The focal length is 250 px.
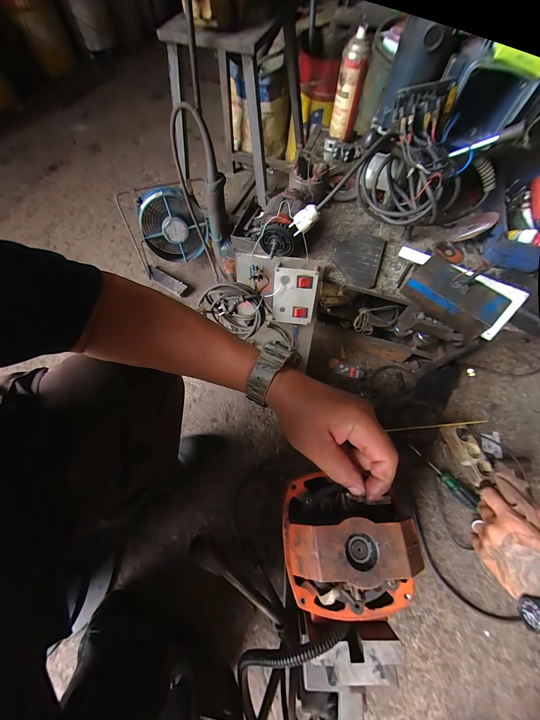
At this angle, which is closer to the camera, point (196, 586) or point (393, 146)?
point (393, 146)

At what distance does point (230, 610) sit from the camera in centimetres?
57.2

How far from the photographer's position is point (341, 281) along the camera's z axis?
0.547m

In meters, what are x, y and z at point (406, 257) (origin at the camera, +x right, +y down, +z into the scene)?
(0.305, -0.228, 0.569)

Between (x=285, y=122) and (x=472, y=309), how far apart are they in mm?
1083

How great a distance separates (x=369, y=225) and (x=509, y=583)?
0.684 metres

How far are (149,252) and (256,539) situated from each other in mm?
988

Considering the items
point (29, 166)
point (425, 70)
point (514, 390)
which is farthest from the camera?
point (29, 166)

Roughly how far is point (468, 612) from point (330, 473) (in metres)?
0.690

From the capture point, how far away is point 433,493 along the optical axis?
661mm

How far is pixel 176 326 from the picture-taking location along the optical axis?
266mm

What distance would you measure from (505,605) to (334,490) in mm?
697

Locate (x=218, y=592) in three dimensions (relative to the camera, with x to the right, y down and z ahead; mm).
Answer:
(-119, 538, 590)

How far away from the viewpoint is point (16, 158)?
110.3 centimetres

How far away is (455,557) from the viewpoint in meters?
0.603

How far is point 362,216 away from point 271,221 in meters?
0.263

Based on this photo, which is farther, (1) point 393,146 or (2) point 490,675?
(2) point 490,675

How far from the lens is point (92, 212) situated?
1019 mm

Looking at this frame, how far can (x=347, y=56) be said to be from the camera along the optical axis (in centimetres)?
58.5

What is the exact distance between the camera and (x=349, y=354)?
32.47 inches

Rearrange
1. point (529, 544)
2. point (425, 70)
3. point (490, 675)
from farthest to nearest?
1. point (490, 675)
2. point (425, 70)
3. point (529, 544)

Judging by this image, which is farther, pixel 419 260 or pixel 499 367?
pixel 499 367

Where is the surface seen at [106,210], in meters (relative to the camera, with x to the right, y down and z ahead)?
(-0.665, -0.608, 1.038)
